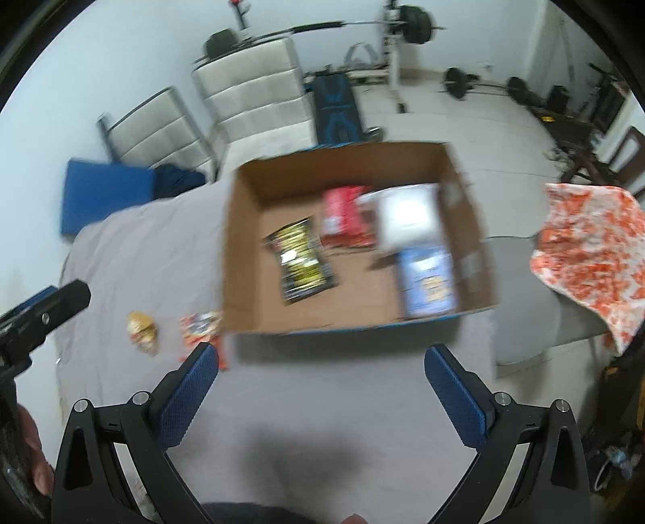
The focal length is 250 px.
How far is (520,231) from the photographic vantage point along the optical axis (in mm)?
1042

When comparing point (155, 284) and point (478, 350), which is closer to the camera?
point (478, 350)

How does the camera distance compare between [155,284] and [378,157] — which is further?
[155,284]

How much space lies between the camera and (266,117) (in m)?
0.890

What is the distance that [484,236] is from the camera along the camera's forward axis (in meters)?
0.258

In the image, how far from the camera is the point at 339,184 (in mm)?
406

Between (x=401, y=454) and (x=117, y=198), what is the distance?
44.88 inches

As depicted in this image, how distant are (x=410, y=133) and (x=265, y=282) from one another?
149.6 centimetres

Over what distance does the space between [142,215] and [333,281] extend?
1.717ft

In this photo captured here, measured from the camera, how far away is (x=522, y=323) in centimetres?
55.2

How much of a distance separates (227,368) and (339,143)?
50.36 inches

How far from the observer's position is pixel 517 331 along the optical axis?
548mm

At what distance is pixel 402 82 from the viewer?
1.568 m

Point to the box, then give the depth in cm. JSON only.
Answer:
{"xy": [242, 250], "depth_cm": 35.5}

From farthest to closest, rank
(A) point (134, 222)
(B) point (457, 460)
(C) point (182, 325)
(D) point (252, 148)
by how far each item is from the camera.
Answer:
(D) point (252, 148) > (A) point (134, 222) > (C) point (182, 325) > (B) point (457, 460)

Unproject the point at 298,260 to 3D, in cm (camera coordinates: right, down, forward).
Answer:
(-3.3, -1.8, 37.5)

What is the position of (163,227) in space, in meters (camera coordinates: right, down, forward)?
(-0.356, -0.104, 0.478)

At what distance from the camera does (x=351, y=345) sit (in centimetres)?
34.9
